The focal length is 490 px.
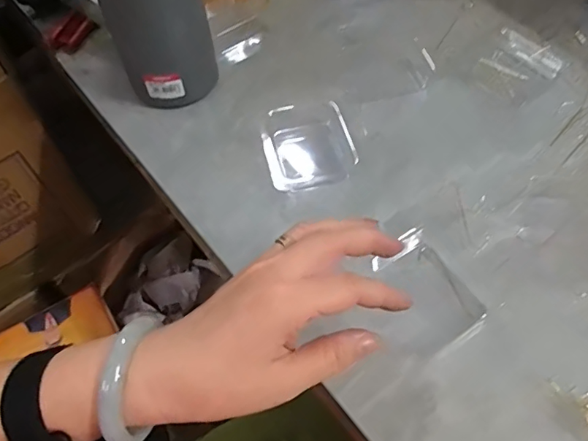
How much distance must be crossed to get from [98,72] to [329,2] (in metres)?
0.258

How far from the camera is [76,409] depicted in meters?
0.254

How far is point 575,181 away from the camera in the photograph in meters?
0.393

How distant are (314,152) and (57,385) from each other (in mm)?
250

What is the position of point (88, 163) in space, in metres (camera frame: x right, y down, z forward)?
(-0.270, -0.074, 0.651)

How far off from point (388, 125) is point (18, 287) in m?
0.585

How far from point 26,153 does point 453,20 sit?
0.509 meters

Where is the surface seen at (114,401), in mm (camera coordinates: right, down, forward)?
(-88, 89, 242)

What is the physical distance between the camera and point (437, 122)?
44.0 centimetres

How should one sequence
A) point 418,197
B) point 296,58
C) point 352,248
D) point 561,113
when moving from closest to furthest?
point 352,248 → point 418,197 → point 561,113 → point 296,58

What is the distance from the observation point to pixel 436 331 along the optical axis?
327mm

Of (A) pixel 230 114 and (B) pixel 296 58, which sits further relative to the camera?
(B) pixel 296 58

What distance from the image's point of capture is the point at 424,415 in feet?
0.983

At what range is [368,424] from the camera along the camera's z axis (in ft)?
0.977

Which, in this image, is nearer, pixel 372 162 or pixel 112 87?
pixel 372 162

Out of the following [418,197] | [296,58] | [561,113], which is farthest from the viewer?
[296,58]

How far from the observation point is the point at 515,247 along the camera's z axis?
0.361 metres

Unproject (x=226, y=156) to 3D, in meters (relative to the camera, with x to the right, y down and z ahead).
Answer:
(-0.057, -0.054, 0.415)

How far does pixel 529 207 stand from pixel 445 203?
0.212 ft

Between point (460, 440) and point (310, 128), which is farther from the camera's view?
point (310, 128)

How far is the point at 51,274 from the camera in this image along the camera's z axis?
73.6 cm

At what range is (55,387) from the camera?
0.836 feet

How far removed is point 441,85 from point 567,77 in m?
0.117
